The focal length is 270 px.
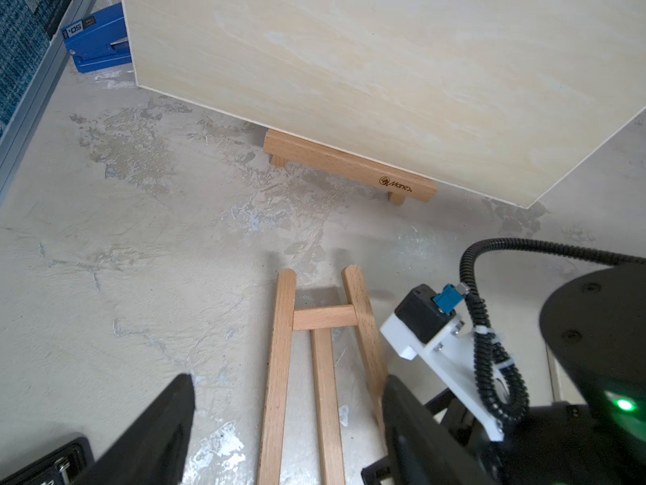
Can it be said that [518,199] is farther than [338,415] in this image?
Yes

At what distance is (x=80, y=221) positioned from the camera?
10.20 inches

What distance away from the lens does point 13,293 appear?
229 millimetres

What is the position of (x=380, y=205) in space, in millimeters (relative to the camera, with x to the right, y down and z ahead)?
(70, -44, 352)

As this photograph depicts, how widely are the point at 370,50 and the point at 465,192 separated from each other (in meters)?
0.23

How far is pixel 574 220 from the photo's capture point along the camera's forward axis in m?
0.42

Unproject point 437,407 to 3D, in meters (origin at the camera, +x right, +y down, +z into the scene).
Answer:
(0.090, 0.124, 0.234)

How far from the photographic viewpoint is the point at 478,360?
0.18 m

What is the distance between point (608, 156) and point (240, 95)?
1.838ft

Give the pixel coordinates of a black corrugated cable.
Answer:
(477, 320)

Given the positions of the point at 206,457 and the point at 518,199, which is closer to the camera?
the point at 206,457

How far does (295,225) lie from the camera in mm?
317

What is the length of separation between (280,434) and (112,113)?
0.38 meters

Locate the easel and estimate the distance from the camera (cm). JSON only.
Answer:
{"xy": [277, 378], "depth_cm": 24.8}

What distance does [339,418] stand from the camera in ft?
0.87

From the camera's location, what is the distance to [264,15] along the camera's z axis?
0.22 m

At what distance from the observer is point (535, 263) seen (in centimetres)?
38.6

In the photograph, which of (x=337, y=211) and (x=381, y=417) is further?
(x=337, y=211)

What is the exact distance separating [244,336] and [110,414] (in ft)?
0.43
